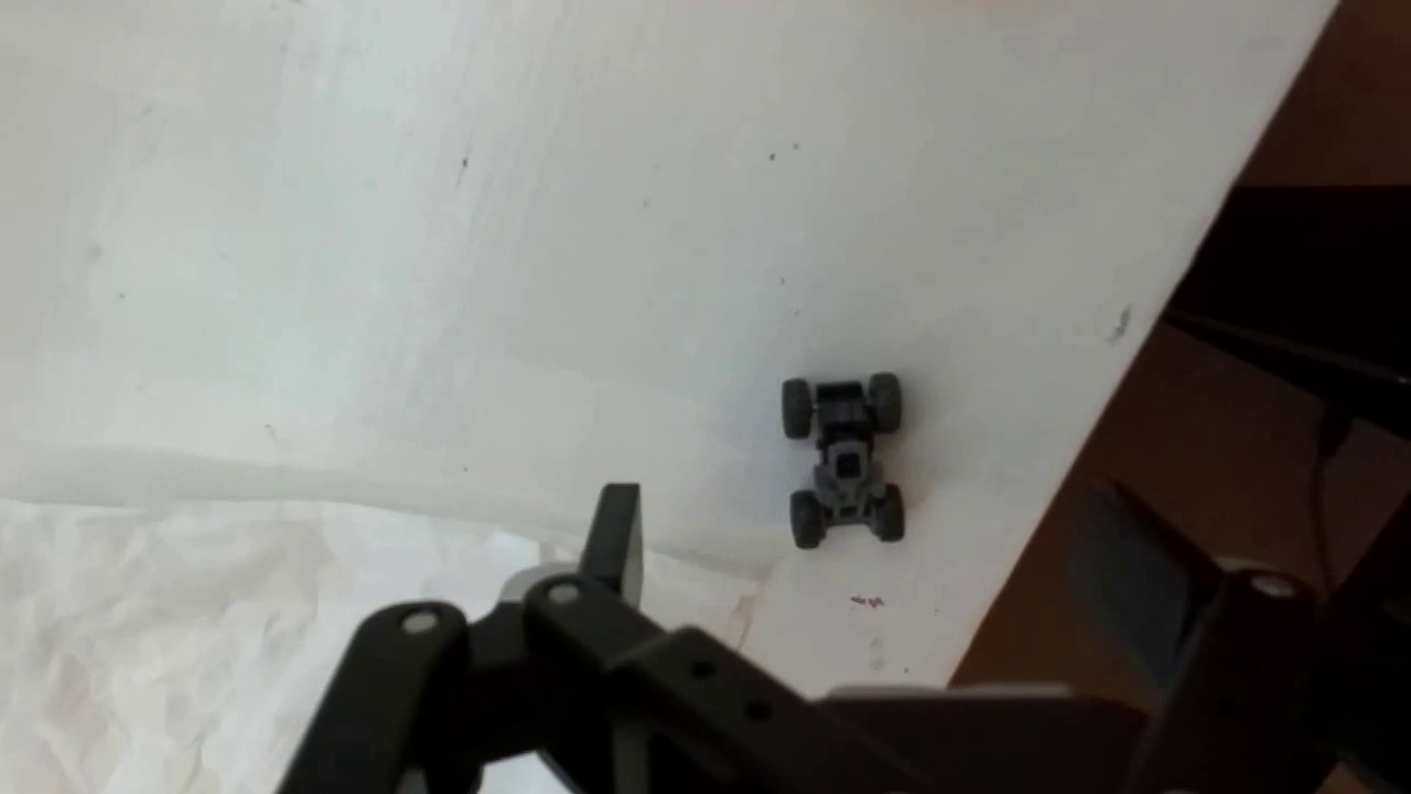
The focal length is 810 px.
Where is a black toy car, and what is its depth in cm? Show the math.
Pixel: (850, 497)
Opposite edges: (840, 383), (849, 523)
Size in pixels = sqrt((849 - 840)^2 + (523 - 383)^2) = 140 px
Physical size: about 3.1 cm
Distance = focal length * physical size / size in pixels = 810 * 3.1 / 140 = 17.9 cm
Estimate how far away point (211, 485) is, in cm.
18.6
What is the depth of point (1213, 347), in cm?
95.6
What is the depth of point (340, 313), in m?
0.17
